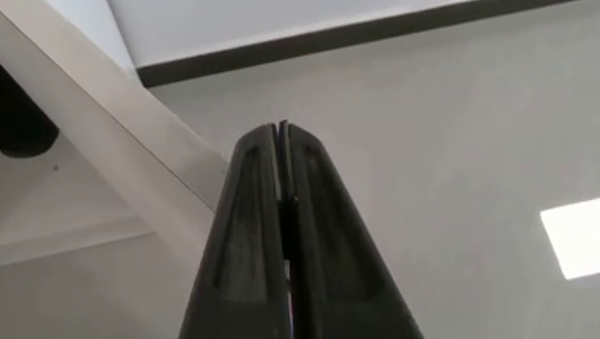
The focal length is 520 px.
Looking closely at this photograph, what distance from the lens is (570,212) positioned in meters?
1.056

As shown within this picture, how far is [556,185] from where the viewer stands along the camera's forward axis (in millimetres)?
1067

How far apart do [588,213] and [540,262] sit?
13.8 centimetres

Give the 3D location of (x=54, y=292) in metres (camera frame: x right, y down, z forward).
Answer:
(-0.462, 0.231, 0.920)

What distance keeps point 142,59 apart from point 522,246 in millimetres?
806

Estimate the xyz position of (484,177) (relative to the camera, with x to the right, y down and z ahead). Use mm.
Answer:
(356, 15, 1055)

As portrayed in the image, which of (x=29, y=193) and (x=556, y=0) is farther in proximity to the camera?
(x=556, y=0)

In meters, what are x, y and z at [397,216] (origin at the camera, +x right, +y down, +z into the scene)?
(0.184, 0.091, 1.022)

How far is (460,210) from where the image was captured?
103.7cm

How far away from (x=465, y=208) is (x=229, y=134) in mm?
483

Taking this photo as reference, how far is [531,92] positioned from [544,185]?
19.3 centimetres

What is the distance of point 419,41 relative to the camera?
3.618 feet

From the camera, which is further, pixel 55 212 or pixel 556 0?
pixel 556 0

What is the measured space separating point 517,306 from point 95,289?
78.8cm

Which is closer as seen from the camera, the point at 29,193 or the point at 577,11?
the point at 29,193

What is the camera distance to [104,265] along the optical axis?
37.07 inches

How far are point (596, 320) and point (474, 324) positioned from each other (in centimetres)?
22.5

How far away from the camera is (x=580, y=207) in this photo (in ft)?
3.476

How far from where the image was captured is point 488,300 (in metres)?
1.003

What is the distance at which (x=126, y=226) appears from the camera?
3.039 feet

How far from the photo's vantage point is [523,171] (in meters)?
1.067
